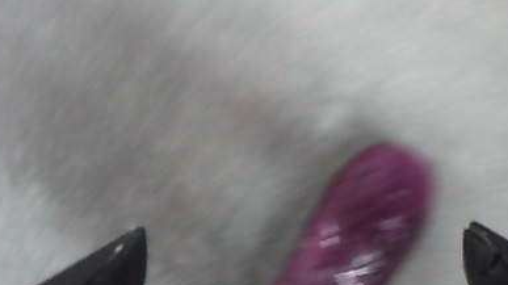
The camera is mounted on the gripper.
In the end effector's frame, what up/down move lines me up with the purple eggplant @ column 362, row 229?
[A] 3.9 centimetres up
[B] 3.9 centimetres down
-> [B] 3.9 centimetres down
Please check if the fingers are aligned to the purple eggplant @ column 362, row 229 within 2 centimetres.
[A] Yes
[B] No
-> [B] No
